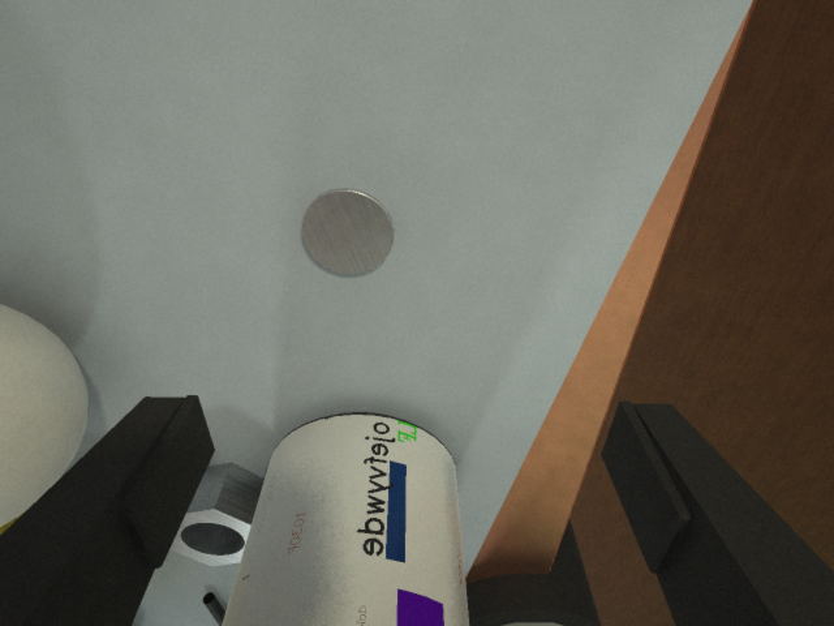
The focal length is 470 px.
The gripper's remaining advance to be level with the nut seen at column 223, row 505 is 50 millimeters.
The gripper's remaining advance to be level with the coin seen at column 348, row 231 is 60 millimeters.
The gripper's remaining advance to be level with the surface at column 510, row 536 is 72 millimeters.
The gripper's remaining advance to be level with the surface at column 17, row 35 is 59 millimeters.
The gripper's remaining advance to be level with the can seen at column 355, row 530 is 19 millimeters.
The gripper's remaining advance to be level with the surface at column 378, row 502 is 28 millimeters.
